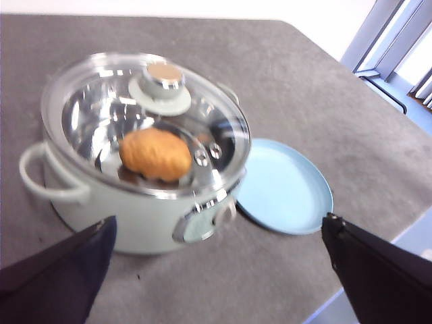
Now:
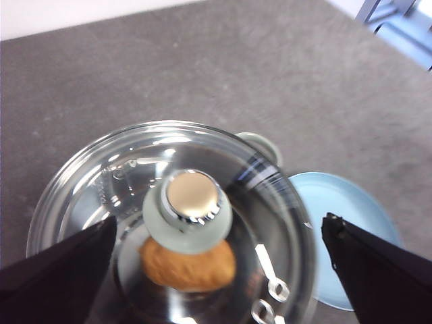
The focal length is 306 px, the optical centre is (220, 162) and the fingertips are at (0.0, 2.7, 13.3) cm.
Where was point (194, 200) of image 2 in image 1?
[166, 76]
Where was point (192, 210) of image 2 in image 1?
[163, 80]
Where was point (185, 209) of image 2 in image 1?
[159, 77]
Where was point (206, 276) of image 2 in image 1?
[168, 158]
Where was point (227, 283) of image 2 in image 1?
[183, 172]
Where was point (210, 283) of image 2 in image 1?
[170, 166]
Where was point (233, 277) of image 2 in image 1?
[188, 167]
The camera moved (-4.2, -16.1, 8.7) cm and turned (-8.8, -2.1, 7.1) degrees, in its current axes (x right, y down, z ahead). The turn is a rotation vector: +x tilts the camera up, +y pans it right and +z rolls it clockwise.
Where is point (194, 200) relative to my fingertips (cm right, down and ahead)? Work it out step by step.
Same point in image 1: (166, 76)
Lens distortion: small
Without the rotation = (166, 76) rotated by (8.8, 2.1, -7.1) degrees = (161, 31)
Shift in y = 31 - 200 = -169 px
Pixels from centre = 31 - 162 = -131 px
Depth = (focal length * move down - pixels from centre * move ahead) / shift = (306 * (-16.1) - (-131) * 8.7) / (-169) = (-4926.6 - (-1139.7)) / (-169) = -3786.9 / (-169) = 22.4 cm
Right of the camera = (x - centre x) * depth / focal length = (194 - 220) * 22.4 / 306 = -1.9 cm
Down from the camera = (y - centre y) * depth / focal length = (200 - 162) * 22.4 / 306 = 2.8 cm
Offset = (right, down, depth) - fingertips = (-1.9, 2.8, 22.4) - (0.0, 2.7, 13.3) = (-1.9, 0.1, 9.1) cm
Would closing now pinch that exact spot? no
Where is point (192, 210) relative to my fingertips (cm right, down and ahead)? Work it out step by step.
Same point in image 1: (163, 80)
Lens distortion: small
Without the rotation = (163, 80) rotated by (8.8, 2.1, -7.1) degrees = (159, 35)
Shift in y = 35 - 210 = -175 px
Pixels from centre = 35 - 162 = -127 px
Depth = (focal length * move down - pixels from centre * move ahead) / shift = (306 * (-16.1) - (-127) * 8.7) / (-175) = (-4926.6 - (-1104.9)) / (-175) = -3821.7 / (-175) = 21.8 cm
Right of the camera = (x - centre x) * depth / focal length = (192 - 220) * 21.8 / 306 = -2.0 cm
Down from the camera = (y - centre y) * depth / focal length = (210 - 162) * 21.8 / 306 = 3.4 cm
Offset = (right, down, depth) - fingertips = (-2.0, 3.4, 21.8) - (0.0, 2.7, 13.3) = (-2.0, 0.7, 8.5) cm
Would closing now pinch that exact spot? no
